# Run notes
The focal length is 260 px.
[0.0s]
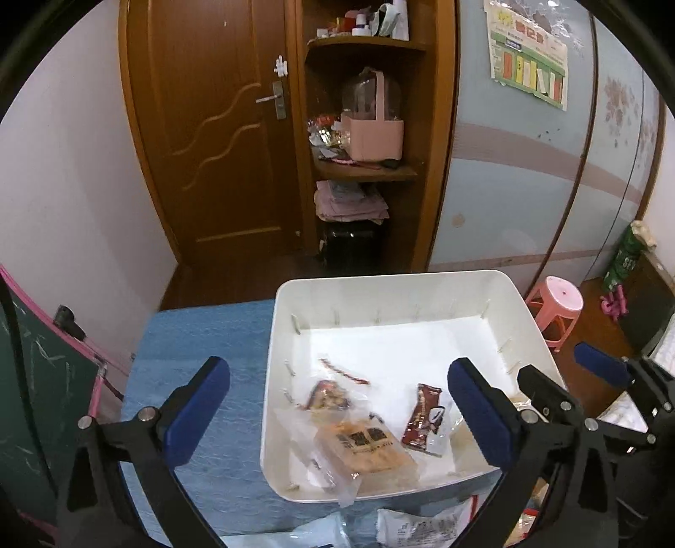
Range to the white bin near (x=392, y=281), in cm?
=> 32.1 cm
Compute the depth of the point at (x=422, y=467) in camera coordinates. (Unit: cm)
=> 22.5 cm
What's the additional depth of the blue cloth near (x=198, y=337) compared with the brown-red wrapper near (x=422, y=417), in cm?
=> 10.3 cm
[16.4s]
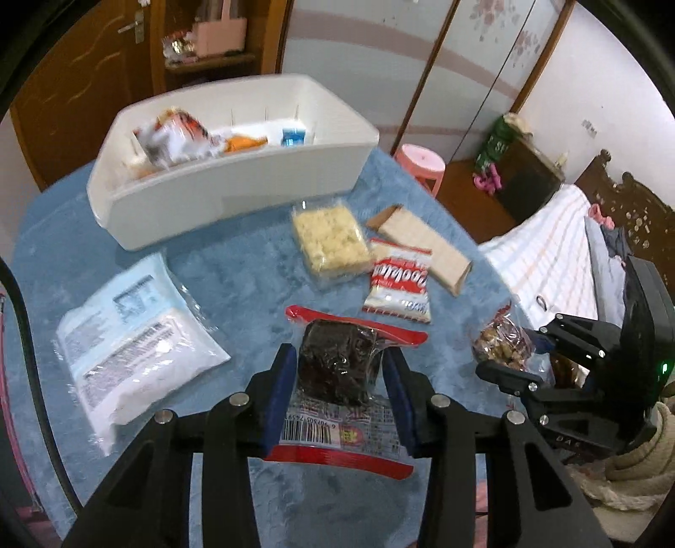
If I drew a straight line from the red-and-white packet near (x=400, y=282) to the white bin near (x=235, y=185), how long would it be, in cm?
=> 18.3 cm
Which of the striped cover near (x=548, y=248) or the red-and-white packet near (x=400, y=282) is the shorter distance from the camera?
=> the red-and-white packet
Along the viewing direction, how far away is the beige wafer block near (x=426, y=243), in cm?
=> 29.1 cm
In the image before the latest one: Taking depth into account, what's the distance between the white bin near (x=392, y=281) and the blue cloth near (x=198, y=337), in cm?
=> 30.0 cm
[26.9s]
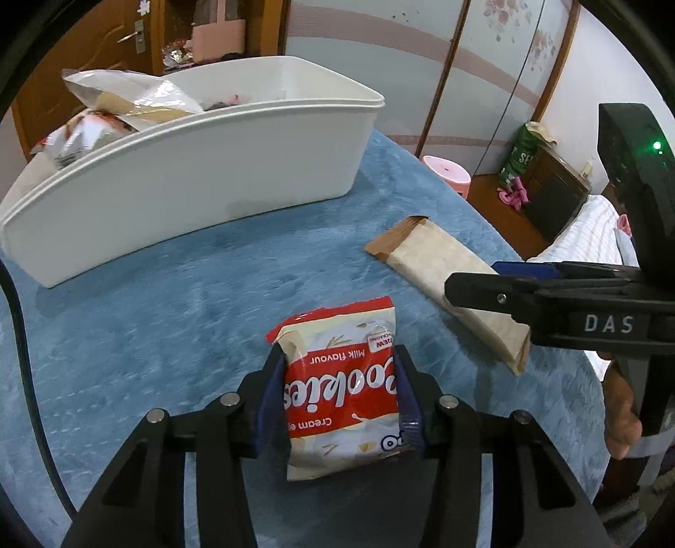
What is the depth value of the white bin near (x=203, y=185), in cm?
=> 13.3 cm
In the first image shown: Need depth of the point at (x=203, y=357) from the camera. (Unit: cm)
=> 33.5 cm
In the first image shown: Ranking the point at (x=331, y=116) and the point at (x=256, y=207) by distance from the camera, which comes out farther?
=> the point at (x=256, y=207)
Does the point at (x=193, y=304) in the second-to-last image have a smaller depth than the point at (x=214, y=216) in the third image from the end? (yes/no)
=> yes
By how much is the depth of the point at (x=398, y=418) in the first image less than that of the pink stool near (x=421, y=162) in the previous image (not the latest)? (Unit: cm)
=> 87.3 cm
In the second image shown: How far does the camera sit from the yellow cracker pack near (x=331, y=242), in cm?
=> 24.0 cm
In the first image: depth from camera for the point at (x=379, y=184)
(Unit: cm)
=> 107.5 cm
